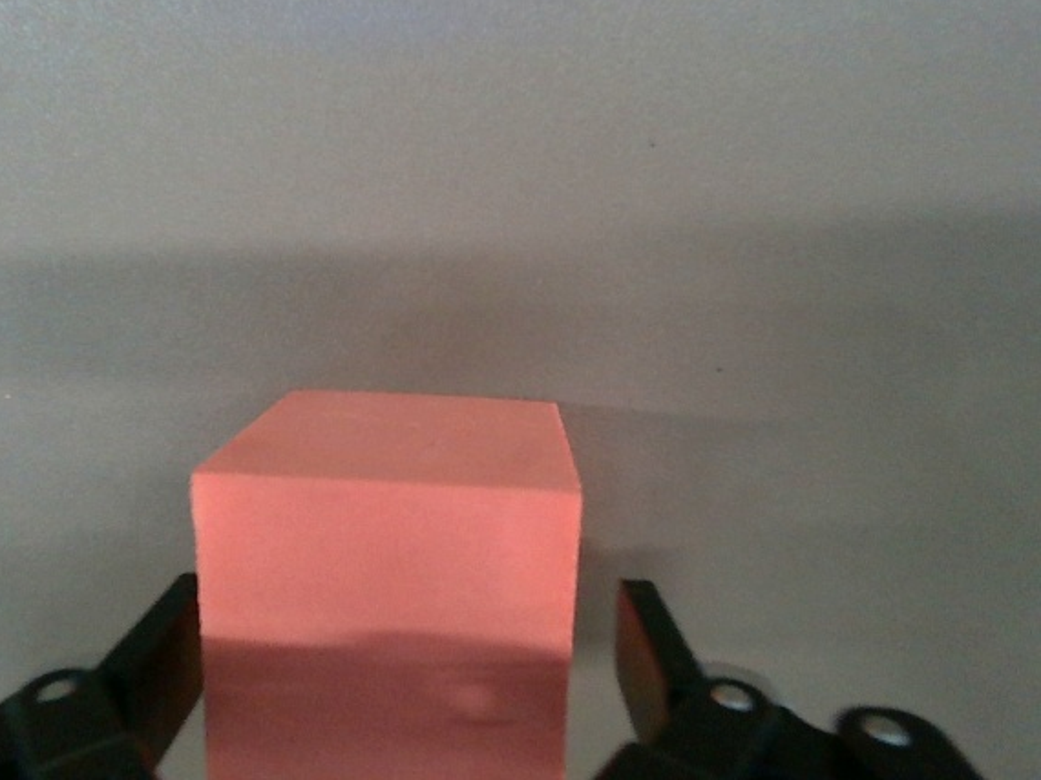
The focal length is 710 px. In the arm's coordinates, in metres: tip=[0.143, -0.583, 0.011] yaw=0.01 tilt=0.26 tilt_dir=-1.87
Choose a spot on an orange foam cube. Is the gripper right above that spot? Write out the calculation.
Orange foam cube: pixel (386, 581)
Where the gripper would land: (428, 563)
Gap right in the picture ≈ 0.002 m
Gap up in the picture ≈ 0.041 m (measured parallel to the ground, though from here the point appears below the landing spot)
Picture right, in the arm's axes = (cos(yaw), sin(yaw)) = (cos(0.01), sin(0.01)) = (1.000, 0.010)
Picture up, in the arm's axes = (-sin(yaw), cos(yaw)) = (-0.010, 1.000)
Move = gap right × picture right + gap up × picture up = 0.002 × (1.000, 0.010) + 0.041 × (-0.010, 1.000) = (0.002, 0.041) m
Target = tip + move = (0.143, -0.583) + (0.002, 0.041) = (0.145, -0.542) m
Distance to move = √(0.002² + 0.041²) = 0.041 m
Lined up (within 0.02 m)? 0.041 ≥ 0.02, so no
